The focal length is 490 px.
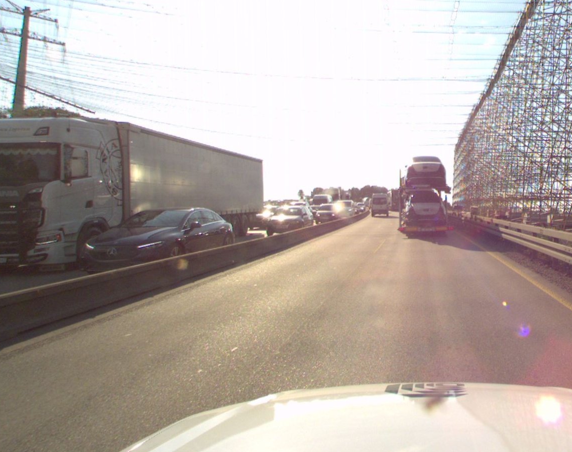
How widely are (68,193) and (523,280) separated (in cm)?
1085

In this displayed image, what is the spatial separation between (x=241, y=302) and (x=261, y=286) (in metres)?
1.42

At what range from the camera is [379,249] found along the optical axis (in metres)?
16.2

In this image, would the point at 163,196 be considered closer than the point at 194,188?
Yes

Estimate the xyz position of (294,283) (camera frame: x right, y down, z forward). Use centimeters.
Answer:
(25, 111, 991)

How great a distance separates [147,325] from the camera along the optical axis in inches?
278

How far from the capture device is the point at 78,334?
6834 mm

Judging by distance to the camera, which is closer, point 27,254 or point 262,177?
point 27,254

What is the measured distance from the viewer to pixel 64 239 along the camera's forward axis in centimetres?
1361

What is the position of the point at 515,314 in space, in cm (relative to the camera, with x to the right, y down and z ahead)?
(303, 119, 597)

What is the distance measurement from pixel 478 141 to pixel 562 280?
2359 inches

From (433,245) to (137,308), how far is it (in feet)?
38.2

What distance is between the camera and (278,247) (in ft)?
56.8

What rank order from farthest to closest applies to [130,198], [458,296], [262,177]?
[262,177], [130,198], [458,296]

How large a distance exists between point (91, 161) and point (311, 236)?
1074cm

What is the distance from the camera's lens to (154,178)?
679 inches

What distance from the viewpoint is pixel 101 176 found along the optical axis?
1466 centimetres

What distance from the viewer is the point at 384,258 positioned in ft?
43.6

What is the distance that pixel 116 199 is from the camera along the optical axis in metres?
15.4

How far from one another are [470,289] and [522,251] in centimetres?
698

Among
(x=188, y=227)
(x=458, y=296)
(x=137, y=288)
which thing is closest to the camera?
(x=458, y=296)

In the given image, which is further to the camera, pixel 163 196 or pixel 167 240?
pixel 163 196

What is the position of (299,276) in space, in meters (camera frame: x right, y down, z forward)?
(0.37, 1.06, 10.77)
